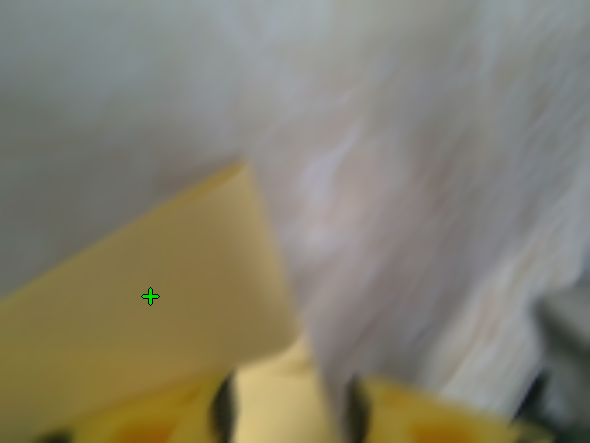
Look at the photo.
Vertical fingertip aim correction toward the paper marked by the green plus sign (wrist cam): up
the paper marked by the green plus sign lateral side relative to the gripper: left
